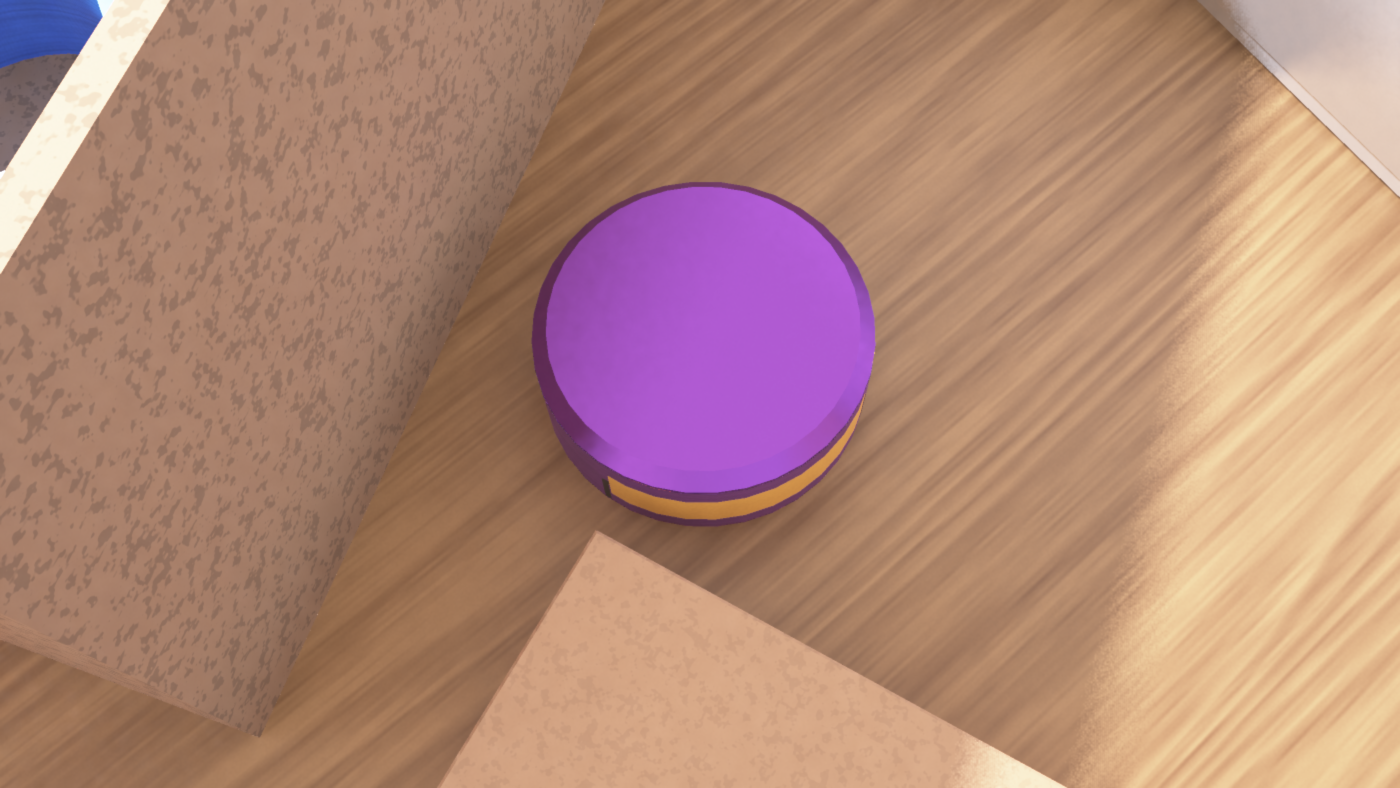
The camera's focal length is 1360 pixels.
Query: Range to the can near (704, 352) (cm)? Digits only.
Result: 32.9
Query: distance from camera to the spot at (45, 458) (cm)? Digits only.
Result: 21.0
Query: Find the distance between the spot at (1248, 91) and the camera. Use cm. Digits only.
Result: 39.7
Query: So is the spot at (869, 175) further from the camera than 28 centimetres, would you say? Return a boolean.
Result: True
